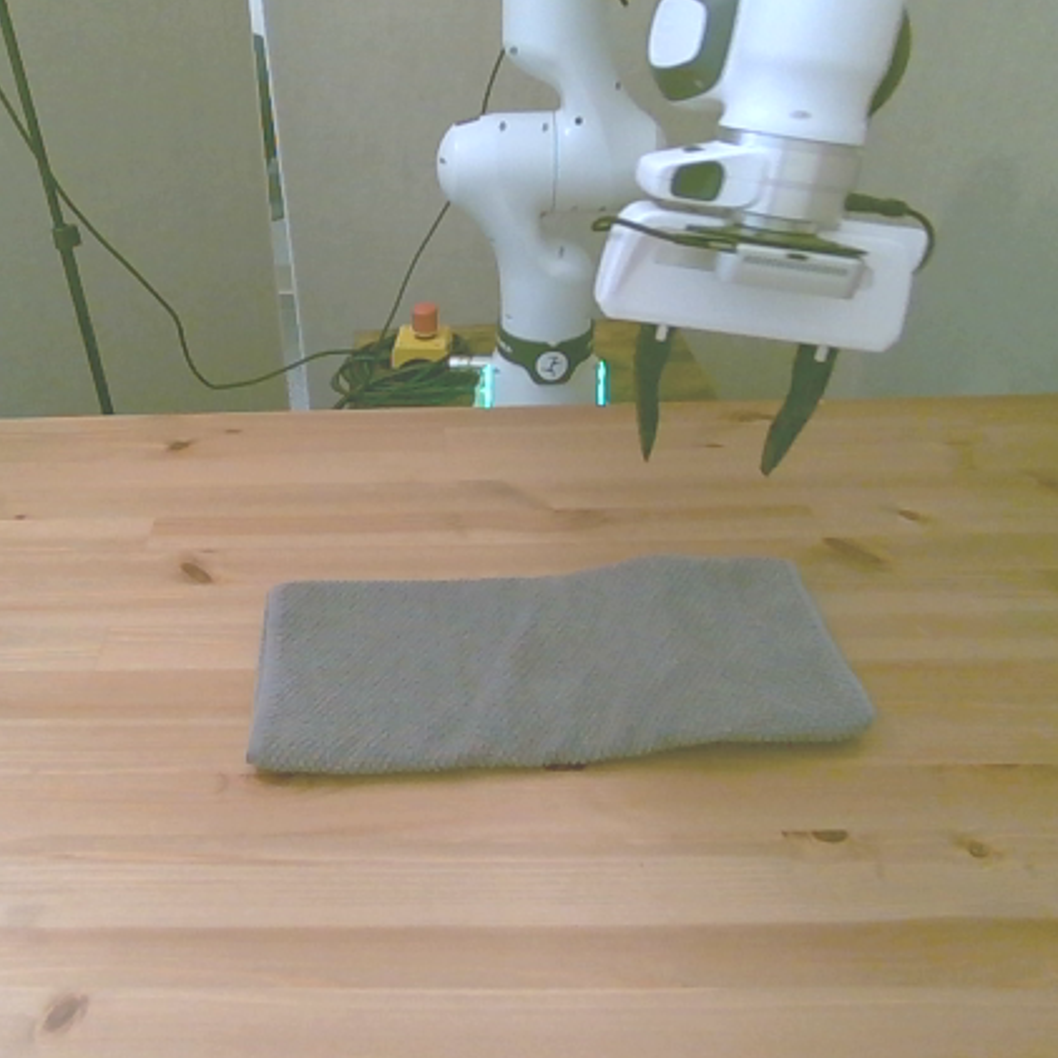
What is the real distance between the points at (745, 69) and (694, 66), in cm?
3.7
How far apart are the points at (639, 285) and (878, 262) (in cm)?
14.8
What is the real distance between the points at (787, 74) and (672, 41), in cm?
9.8
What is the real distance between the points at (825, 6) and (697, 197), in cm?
11.8
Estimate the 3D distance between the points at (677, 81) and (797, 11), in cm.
9.8
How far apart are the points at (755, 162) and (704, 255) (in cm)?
6.6
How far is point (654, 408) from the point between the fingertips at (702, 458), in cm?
5.8
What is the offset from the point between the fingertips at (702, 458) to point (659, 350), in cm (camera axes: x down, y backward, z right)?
-7.2, 4.1, -4.1
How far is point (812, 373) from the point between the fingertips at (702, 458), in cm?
9.3
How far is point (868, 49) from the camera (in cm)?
54.6
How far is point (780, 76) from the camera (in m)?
0.564
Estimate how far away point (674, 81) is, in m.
0.637
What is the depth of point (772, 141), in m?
0.573
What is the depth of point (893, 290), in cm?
62.2
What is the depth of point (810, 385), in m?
0.659
